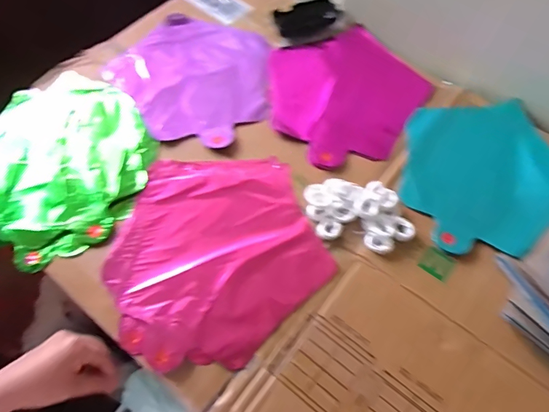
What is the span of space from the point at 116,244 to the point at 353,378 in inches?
12.02

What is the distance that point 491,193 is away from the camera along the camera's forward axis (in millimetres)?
530

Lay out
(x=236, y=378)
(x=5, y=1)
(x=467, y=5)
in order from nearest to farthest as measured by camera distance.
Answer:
(x=236, y=378), (x=467, y=5), (x=5, y=1)

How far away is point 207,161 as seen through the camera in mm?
549

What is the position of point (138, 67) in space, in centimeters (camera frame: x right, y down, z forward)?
(-20.6, -21.1, 63.1)

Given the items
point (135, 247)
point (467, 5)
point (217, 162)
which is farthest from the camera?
point (467, 5)

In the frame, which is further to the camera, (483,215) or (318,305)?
(483,215)

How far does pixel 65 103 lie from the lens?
0.585 meters

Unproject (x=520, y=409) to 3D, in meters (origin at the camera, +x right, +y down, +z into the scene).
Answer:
(0.250, 0.207, 0.422)

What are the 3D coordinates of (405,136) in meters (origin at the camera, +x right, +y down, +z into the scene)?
(0.182, -0.097, 0.579)

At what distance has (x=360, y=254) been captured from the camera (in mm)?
490

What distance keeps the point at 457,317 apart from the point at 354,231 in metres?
0.146

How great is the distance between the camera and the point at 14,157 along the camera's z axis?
1.834ft

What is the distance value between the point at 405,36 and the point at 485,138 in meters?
0.212

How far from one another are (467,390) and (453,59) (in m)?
0.477

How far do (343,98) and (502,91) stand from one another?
0.246 m

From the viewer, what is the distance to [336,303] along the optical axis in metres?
0.467

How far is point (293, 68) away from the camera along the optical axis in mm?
640

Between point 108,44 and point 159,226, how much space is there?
1.142 feet

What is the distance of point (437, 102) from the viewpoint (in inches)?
24.09

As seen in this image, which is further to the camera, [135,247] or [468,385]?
[135,247]

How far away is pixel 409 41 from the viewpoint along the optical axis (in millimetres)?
658

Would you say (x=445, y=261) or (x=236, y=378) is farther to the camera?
(x=445, y=261)
